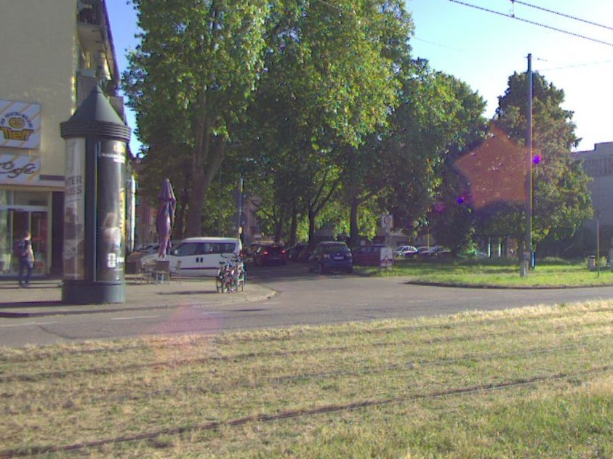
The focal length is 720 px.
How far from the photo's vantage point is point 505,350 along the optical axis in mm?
8422

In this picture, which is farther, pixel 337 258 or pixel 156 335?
pixel 337 258

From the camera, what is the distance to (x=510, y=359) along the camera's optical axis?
7.60m

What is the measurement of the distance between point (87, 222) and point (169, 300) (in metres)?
3.07

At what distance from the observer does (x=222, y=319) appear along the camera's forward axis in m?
12.2

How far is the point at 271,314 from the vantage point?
13375 mm

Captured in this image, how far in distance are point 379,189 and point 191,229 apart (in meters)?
29.2

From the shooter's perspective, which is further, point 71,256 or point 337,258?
point 337,258

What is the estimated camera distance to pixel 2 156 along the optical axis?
25919mm

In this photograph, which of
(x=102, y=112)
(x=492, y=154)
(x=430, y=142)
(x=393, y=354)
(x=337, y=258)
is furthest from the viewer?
(x=492, y=154)

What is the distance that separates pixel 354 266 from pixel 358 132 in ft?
35.7

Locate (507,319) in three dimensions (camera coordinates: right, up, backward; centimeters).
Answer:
(333, -143, -1151)

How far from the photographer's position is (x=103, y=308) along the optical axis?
1528cm

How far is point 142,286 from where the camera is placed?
21.0 metres

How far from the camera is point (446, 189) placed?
54.5 metres

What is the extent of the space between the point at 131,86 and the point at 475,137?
29.9 metres

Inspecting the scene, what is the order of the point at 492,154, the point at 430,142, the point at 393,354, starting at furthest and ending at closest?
the point at 492,154 → the point at 430,142 → the point at 393,354

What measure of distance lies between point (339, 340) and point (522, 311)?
5.37m

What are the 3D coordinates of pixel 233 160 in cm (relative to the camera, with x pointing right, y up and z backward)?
(-562, 528, -5768)

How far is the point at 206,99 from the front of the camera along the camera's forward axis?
125 ft

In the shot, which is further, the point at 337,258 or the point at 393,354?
the point at 337,258

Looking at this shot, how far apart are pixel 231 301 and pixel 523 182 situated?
27.5m

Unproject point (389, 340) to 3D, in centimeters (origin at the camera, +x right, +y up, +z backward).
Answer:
(107, -135, -902)
